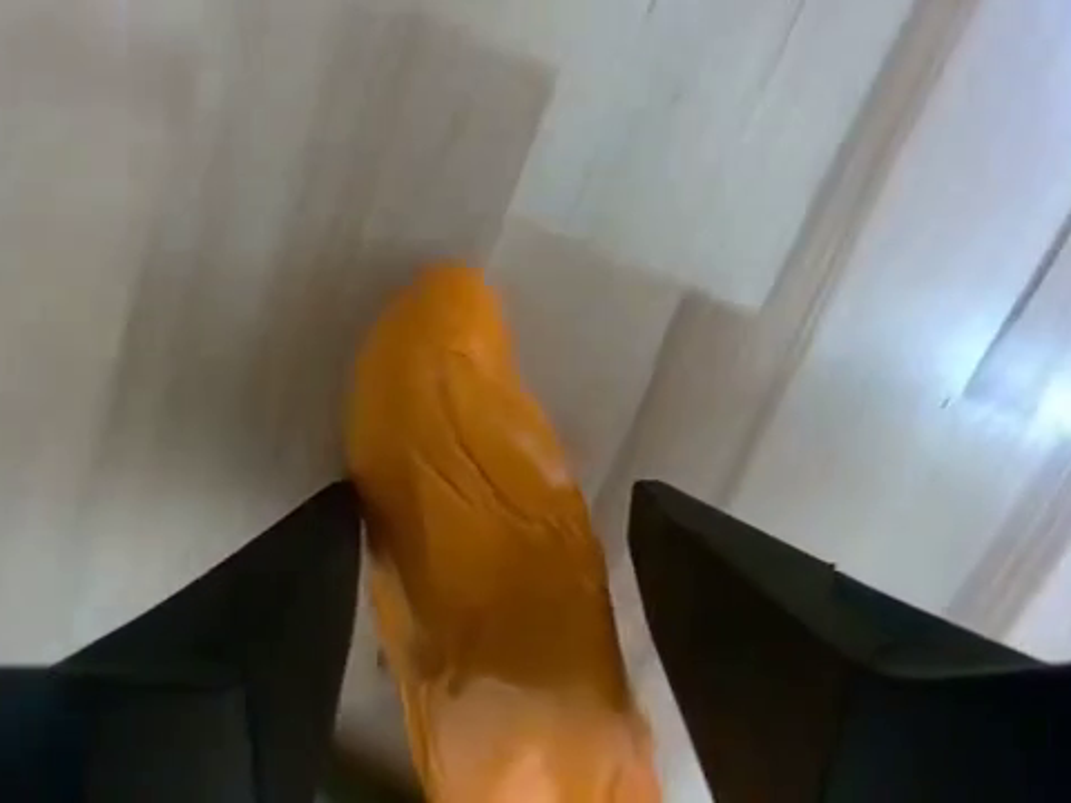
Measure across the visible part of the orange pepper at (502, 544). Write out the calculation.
True size ≈ 3.2 cm
Edge pixels: (369, 580), (589, 522)
Size in the image = √((589 − 369)² + (580 − 522)²) = 228 px
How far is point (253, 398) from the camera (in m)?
0.10
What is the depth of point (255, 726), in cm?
6.3
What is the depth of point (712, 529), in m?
0.09
